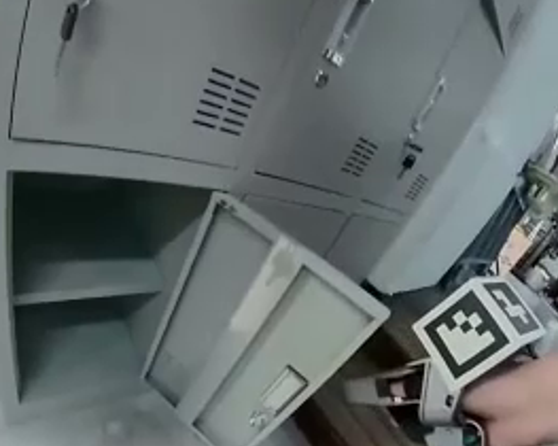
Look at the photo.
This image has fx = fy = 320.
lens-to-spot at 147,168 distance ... 32 cm.
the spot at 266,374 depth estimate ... 44 cm.
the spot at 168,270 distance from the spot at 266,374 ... 24 cm.
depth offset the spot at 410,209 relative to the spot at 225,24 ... 55 cm.
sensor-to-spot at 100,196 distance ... 63 cm.
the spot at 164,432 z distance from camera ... 52 cm.
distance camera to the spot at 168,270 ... 52 cm.
